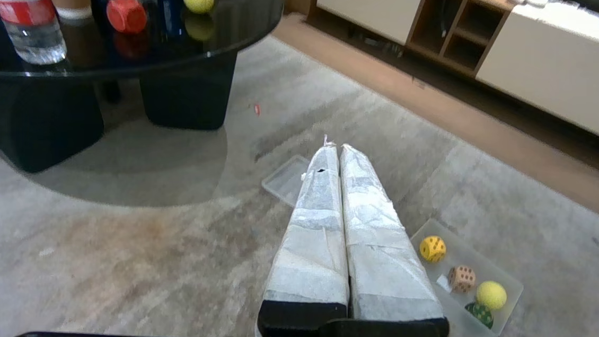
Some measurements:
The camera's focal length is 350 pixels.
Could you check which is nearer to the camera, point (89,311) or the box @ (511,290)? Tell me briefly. point (89,311)
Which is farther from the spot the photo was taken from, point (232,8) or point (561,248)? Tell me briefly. Point (561,248) is the farther one.
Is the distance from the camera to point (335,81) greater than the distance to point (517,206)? yes
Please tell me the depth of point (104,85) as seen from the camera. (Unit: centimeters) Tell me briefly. Approximately 117.7 centimetres.
